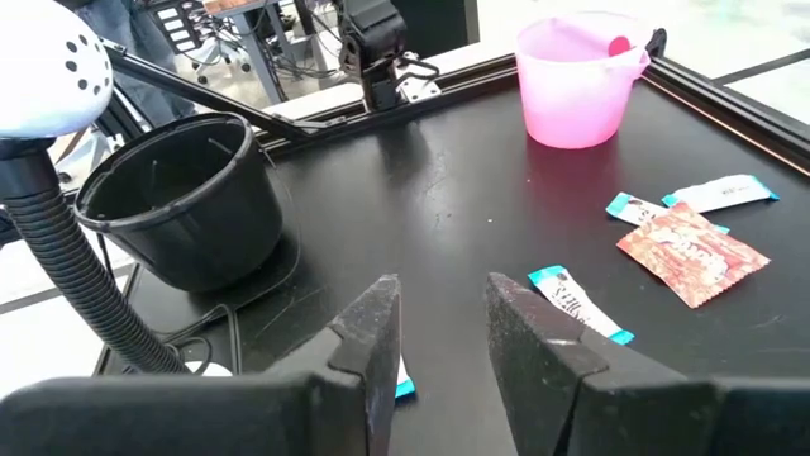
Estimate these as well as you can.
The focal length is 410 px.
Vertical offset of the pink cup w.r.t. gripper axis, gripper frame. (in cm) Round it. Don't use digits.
five centimetres up
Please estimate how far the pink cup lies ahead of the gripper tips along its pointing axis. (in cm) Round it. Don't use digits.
thirty-six centimetres
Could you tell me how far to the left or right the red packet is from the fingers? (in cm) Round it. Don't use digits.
twenty-four centimetres to the right
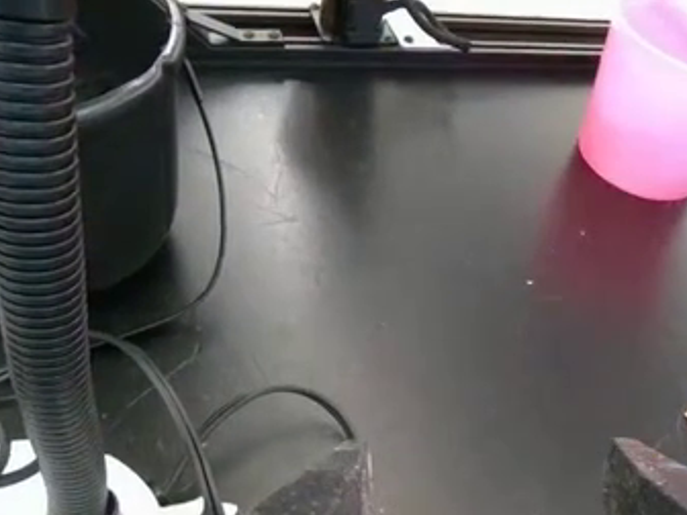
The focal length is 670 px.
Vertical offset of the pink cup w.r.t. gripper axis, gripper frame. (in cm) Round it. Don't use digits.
five centimetres up
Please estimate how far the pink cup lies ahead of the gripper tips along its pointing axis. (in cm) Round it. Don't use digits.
forty-two centimetres
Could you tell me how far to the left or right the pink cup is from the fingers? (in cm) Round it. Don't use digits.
sixteen centimetres to the right
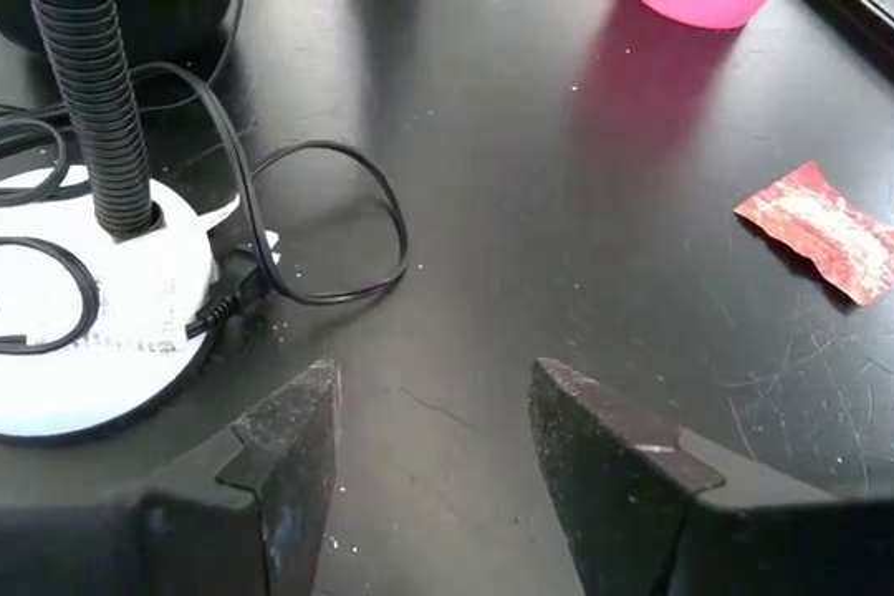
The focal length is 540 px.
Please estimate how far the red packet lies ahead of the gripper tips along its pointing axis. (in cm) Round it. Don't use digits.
twenty-one centimetres
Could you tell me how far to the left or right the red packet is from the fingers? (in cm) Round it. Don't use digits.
twenty-seven centimetres to the right
